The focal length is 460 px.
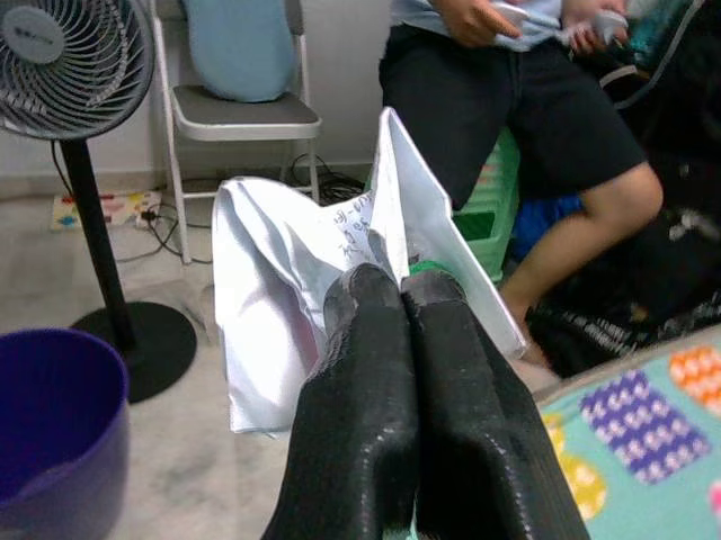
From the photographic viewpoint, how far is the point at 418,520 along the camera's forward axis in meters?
0.07

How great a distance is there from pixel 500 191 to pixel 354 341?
981 mm

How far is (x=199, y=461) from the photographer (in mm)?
838

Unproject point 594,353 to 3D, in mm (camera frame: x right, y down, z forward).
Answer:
(531, 195, 1027)

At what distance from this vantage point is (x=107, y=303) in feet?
2.98

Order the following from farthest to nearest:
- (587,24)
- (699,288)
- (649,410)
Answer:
(699,288) → (587,24) → (649,410)

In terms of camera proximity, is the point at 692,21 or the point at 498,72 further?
the point at 692,21

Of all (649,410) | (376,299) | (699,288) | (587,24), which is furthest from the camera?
(699,288)

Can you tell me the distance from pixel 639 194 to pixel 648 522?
644mm

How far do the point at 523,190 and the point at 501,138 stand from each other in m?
0.15

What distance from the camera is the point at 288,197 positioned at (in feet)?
0.41

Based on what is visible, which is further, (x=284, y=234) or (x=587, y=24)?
(x=587, y=24)

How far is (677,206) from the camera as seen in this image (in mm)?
1008

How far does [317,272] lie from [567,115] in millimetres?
896

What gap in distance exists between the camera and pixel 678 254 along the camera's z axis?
3.393ft

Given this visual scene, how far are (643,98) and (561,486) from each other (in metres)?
1.21

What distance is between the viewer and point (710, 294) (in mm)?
1010

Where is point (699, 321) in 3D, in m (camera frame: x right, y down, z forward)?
(0.701, 0.110, 0.938)

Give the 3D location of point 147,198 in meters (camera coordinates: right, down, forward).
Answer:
(-0.676, -0.221, 1.459)

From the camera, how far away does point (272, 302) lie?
120mm

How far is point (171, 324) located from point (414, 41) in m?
0.80

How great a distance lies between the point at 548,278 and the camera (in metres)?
1.02
